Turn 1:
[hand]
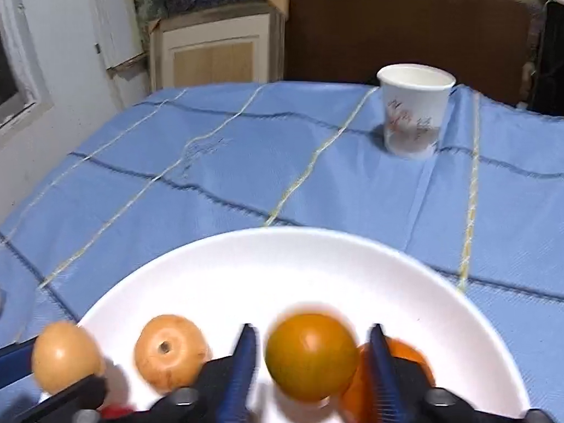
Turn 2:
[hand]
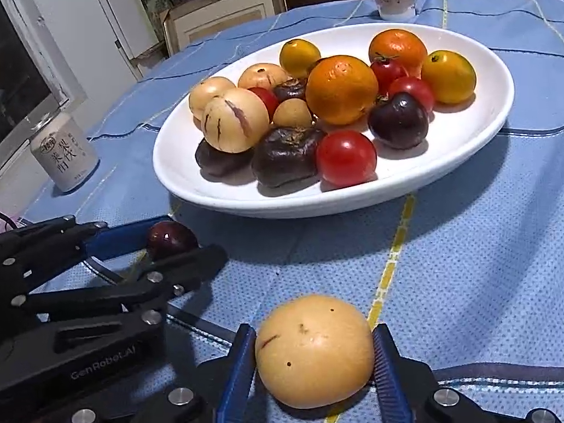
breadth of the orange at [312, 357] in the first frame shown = 32 mm
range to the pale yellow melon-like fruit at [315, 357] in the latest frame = 101 mm
